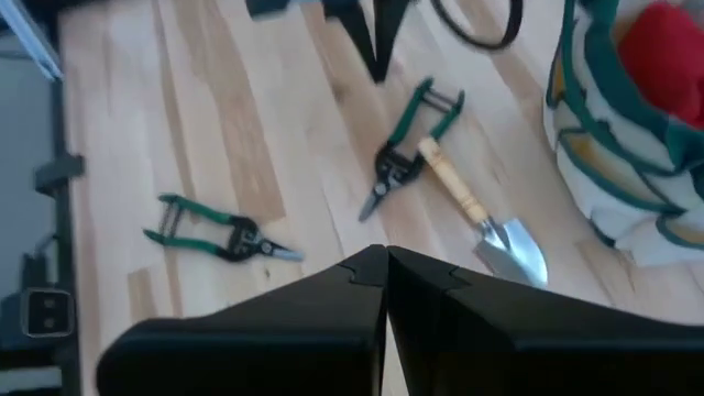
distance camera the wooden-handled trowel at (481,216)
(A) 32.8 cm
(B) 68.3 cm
A
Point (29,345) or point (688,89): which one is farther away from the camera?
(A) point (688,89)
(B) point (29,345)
B
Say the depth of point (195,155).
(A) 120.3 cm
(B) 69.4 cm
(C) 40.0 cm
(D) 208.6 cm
C
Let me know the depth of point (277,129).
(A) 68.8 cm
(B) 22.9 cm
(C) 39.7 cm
C
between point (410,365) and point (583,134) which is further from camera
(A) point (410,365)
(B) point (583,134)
B
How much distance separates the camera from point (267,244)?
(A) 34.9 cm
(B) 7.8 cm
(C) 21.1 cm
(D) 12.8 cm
A
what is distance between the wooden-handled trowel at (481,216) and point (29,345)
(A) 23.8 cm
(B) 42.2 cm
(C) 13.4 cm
B
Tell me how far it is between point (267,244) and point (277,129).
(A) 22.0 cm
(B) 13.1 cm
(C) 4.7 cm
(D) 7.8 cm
B
